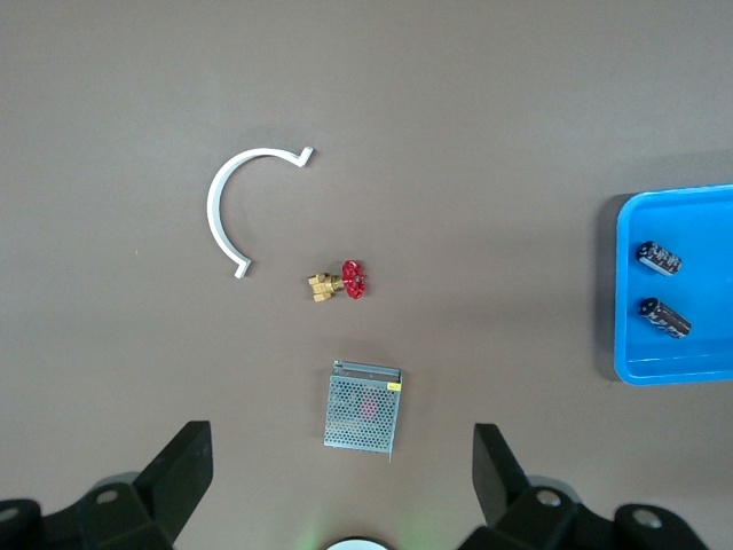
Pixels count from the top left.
[request] What depth does the camera see the capacitors at pixel x=661, y=258 at (centimetres)? Format: JSON
[reply] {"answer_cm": 56.8}
[request] Could you estimate how much farther point x=108, y=384 is from the camera than point x=636, y=142 (centimetres)? Format: JSON
[reply] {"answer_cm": 9.7}
[request] Of point x=565, y=118 and point x=118, y=470, which lies nearer to the camera? Format: JSON
[reply] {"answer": "point x=565, y=118"}
[request] Where along the depth axis is point x=694, y=378, counting from the camera (centimetres)? Format: JSON
[reply] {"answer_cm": 60.3}
